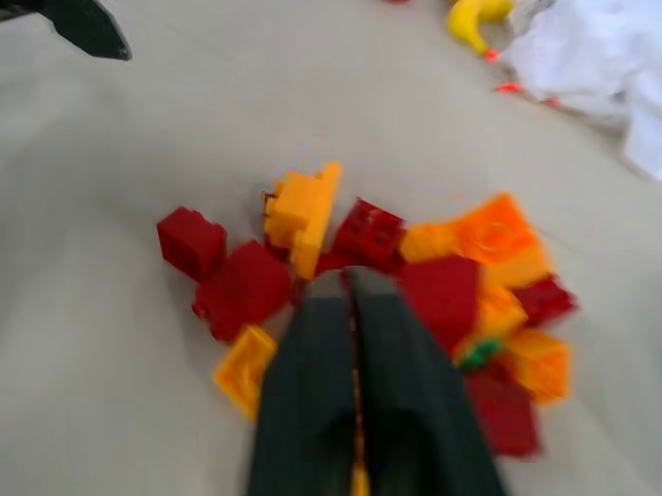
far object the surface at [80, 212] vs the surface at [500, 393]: The surface at [80, 212]
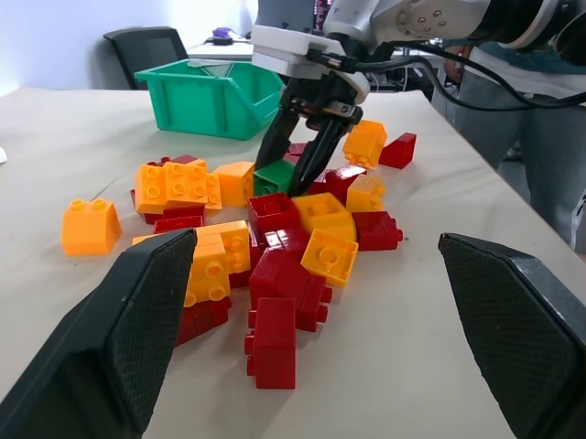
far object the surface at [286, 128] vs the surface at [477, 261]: The surface at [286, 128]
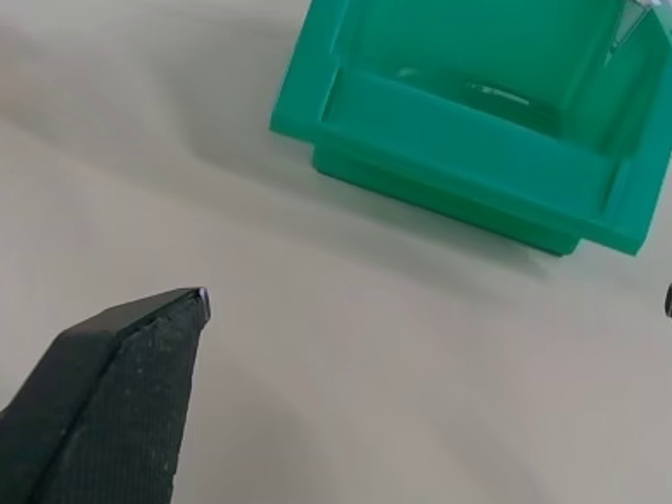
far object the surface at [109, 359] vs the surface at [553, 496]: The surface at [553, 496]
